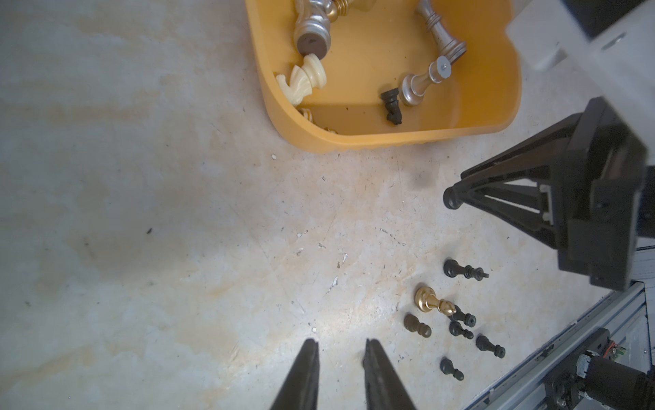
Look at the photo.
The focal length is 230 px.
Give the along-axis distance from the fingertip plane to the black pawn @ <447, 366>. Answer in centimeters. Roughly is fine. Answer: 9cm
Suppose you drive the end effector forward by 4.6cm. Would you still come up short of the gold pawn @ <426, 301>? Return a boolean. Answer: true
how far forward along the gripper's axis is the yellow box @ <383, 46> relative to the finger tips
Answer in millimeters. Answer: 213mm
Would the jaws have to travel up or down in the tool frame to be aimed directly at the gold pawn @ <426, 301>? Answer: down
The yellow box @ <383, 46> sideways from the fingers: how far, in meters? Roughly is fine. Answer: 0.05m to the right
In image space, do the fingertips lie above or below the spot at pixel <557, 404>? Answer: above
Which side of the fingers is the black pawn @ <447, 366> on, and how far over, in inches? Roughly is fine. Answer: 5in to the right
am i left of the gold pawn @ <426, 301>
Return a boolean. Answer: true
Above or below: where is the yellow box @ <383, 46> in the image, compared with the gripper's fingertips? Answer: above
